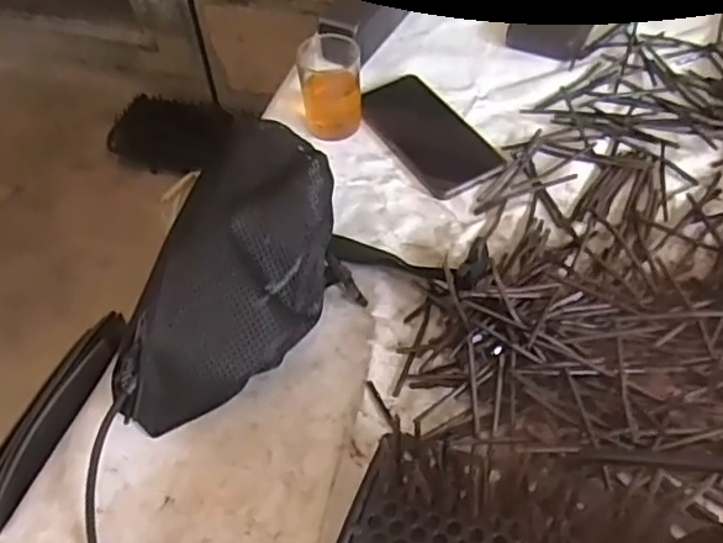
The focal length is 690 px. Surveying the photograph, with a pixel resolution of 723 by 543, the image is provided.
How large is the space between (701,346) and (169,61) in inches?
55.41

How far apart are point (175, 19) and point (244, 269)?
1146 mm

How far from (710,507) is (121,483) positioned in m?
0.377

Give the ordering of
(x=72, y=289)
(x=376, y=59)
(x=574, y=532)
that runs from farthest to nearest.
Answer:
1. (x=72, y=289)
2. (x=376, y=59)
3. (x=574, y=532)

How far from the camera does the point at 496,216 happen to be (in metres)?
0.599

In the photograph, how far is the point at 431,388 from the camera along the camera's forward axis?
0.498 m

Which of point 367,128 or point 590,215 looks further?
point 367,128

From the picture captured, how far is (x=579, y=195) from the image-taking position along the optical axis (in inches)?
23.91

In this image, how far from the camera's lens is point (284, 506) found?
0.443 metres

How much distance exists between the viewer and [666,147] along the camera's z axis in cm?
63.5

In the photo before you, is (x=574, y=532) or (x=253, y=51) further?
(x=253, y=51)

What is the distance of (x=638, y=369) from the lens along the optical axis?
488 millimetres

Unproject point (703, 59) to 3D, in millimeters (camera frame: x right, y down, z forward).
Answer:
(348, -215, 705)

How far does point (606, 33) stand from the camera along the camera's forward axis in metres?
0.741

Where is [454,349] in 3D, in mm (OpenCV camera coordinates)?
(68, 57, 505)

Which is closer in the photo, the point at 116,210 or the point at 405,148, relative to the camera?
the point at 405,148

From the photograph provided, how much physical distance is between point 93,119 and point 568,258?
4.351ft

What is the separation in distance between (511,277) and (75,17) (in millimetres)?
1606

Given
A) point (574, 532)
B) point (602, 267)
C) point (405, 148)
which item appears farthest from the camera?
point (405, 148)

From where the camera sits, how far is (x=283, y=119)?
0.700 m

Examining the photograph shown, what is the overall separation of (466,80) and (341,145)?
159mm

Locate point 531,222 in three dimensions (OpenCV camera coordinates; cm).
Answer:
(14.5, -4.2, 59.2)

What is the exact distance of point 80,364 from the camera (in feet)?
1.636
